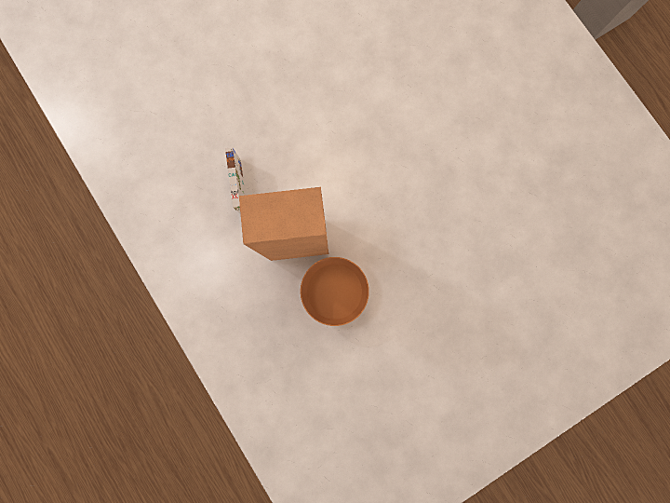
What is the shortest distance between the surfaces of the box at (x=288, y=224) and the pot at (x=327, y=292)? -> 0.4 in
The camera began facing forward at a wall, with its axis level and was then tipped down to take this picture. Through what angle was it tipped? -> 84 degrees
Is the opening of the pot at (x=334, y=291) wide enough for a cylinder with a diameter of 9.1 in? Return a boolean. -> false
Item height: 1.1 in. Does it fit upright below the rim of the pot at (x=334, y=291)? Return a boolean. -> true
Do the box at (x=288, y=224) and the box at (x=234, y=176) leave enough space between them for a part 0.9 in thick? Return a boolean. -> true
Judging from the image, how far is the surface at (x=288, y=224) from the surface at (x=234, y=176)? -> 9.4 in
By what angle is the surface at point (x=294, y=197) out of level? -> 0 degrees
